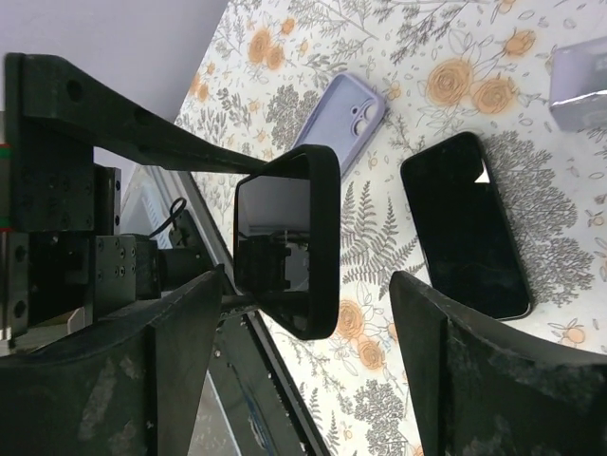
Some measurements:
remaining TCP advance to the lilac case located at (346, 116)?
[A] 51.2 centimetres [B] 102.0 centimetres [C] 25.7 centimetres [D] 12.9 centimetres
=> C
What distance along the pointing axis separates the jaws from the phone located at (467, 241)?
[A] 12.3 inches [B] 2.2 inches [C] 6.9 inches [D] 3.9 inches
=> D
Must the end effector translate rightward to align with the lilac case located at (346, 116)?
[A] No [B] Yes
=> B
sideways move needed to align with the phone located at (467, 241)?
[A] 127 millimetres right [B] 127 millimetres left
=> A
